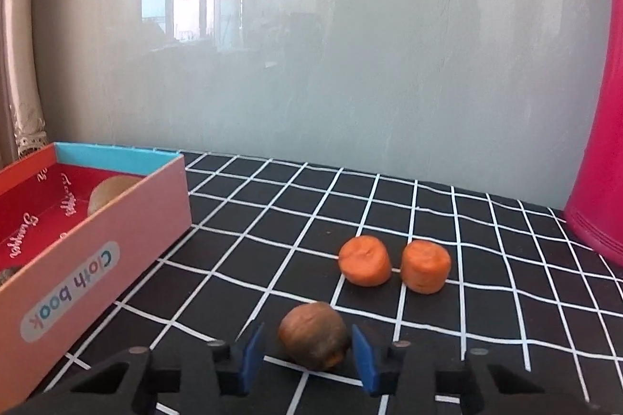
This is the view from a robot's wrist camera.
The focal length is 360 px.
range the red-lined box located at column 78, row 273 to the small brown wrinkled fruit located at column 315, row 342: 13 centimeters
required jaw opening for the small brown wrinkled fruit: 3 centimeters
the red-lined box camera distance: 16 centimeters
